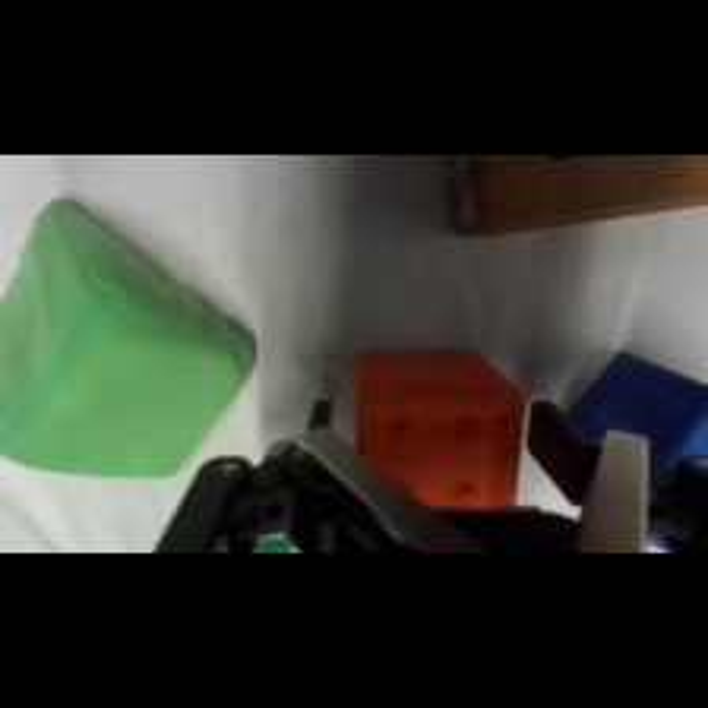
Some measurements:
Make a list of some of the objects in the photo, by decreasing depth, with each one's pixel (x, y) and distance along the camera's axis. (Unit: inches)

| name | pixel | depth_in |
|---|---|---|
| blue block | [640, 396] | 6.0 |
| green fabric bag | [112, 368] | 5.0 |
| brown wooden box | [491, 194] | 4.7 |

